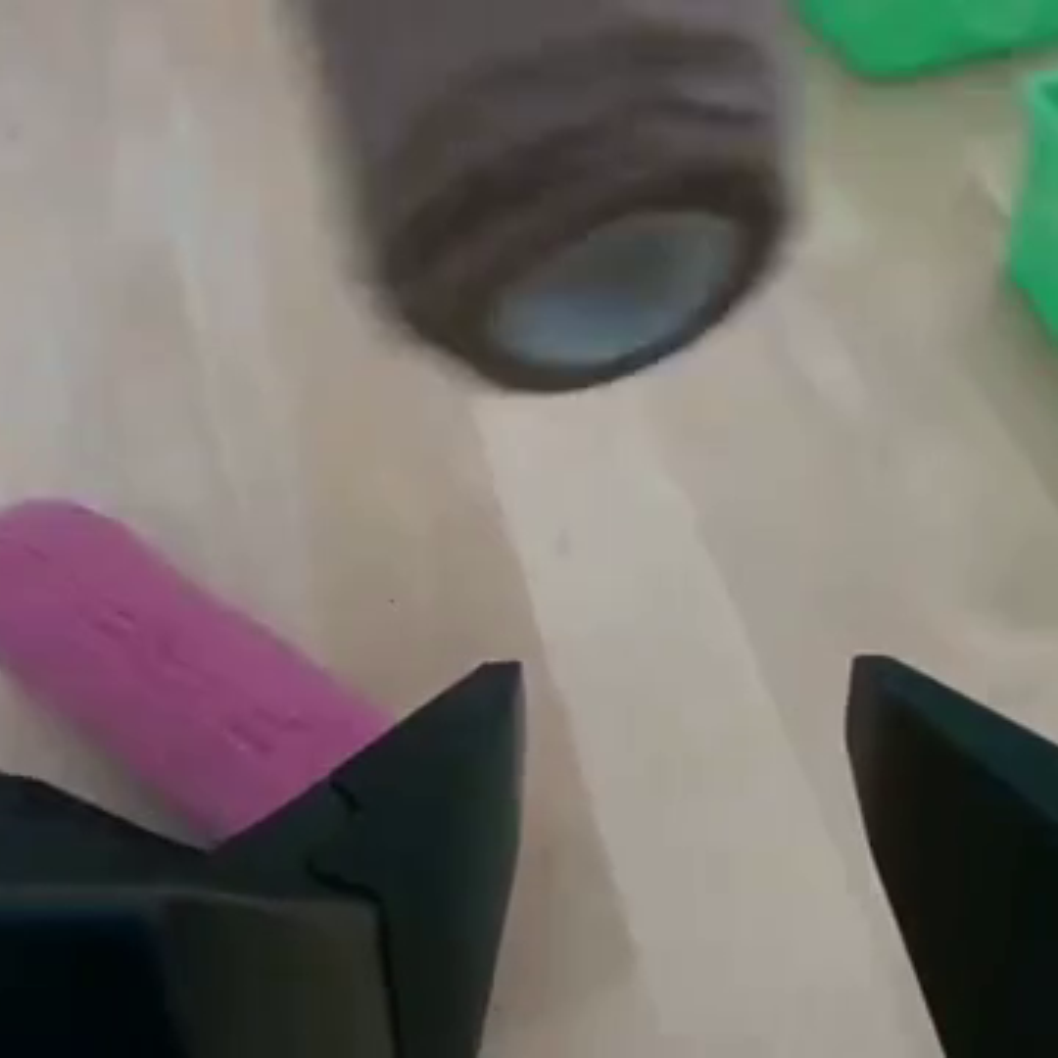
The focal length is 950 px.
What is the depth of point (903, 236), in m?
0.31
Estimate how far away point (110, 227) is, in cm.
29.6
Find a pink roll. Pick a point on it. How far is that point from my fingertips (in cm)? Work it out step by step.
Where the fingertips would meet: pixel (685, 693), depth ≈ 10.9 cm
Pink roll: pixel (198, 700), depth ≈ 16.8 cm
Ahead = object depth − fingertip depth = 16.8 − 10.9 = 5.9 cm
Right of the fingertips ≈ -8.1 cm
Down from the fingertips ≈ 1.1 cm
Total distance = √(ahead² + right² + down²) = √(5.9² + (-8.1)² + 1.1²) = 10.1 cm
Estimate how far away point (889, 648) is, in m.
0.23
